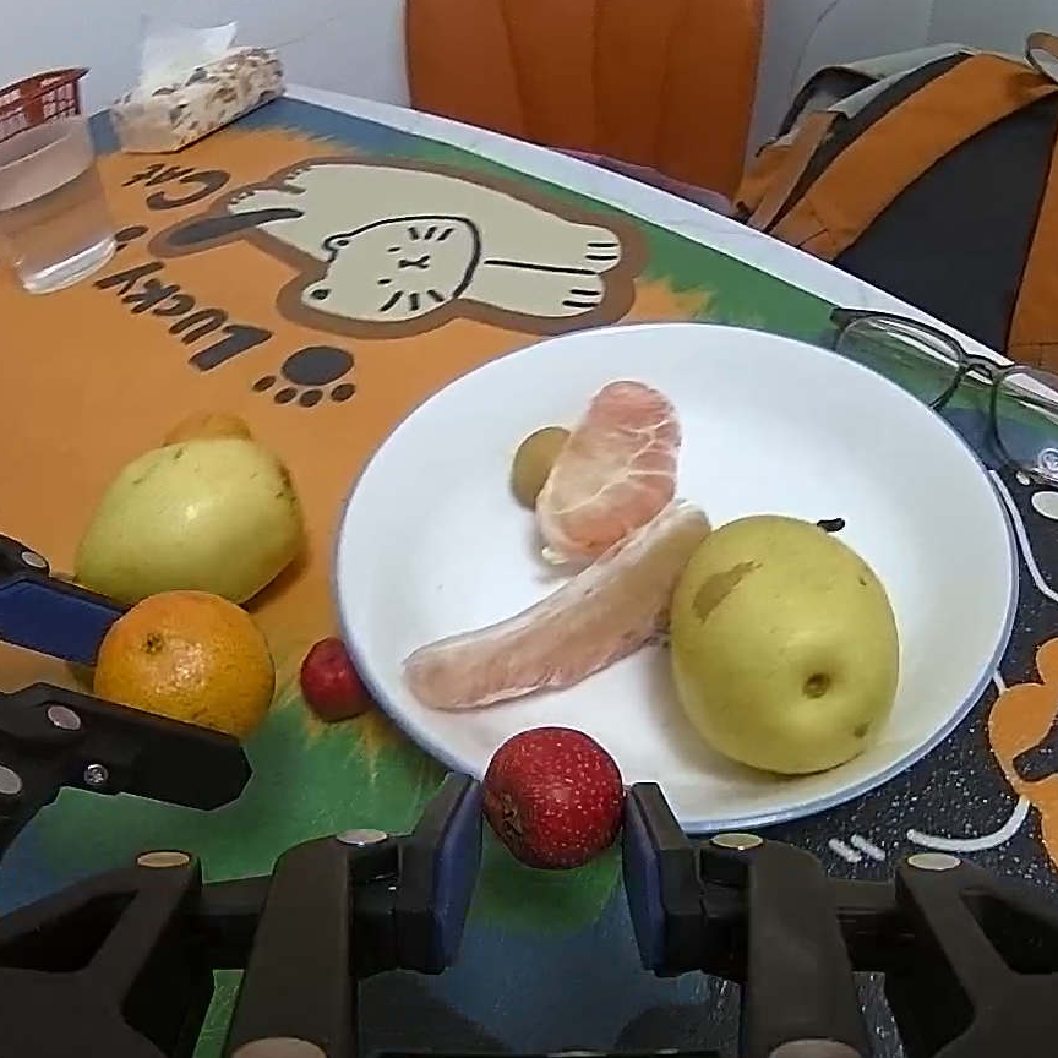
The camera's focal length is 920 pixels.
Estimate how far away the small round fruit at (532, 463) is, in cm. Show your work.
True size ≈ 2.7 cm
Edges: (516, 498), (551, 427)
Size in pixels = √((551 − 516)² + (498 − 427)²) = 79 px
Depth = focal length × true size ÷ size in pixels = 920 × 2.7 ÷ 79 = 31.4 cm
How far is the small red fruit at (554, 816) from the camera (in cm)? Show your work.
True size ≈ 2.3 cm
Edges: (554, 727), (554, 870)
Size in pixels = 870 − 727 = 143 px
Depth = focal length × true size ÷ size in pixels = 920 × 2.3 ÷ 143 = 14.8 cm
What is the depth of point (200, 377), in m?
0.418
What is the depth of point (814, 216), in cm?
62.0
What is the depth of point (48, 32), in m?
0.749
